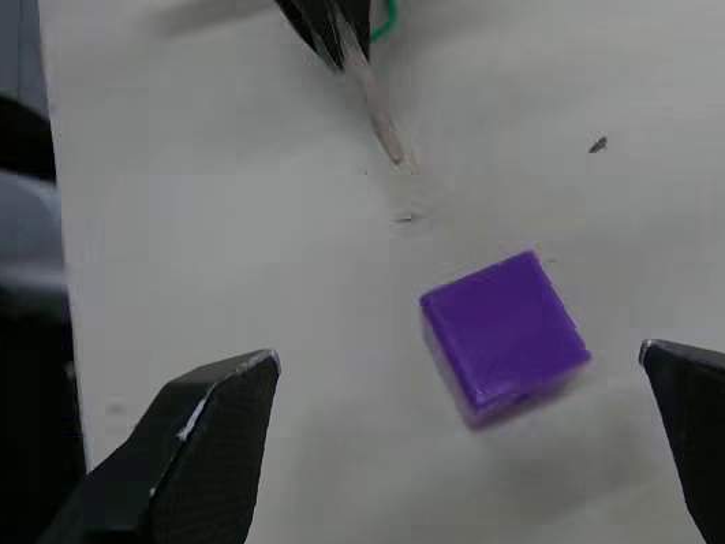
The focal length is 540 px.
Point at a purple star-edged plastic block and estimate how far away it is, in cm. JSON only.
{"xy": [503, 335], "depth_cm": 11.9}
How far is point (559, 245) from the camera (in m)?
0.152
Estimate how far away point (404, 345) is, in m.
0.145
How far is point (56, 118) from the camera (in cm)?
18.9
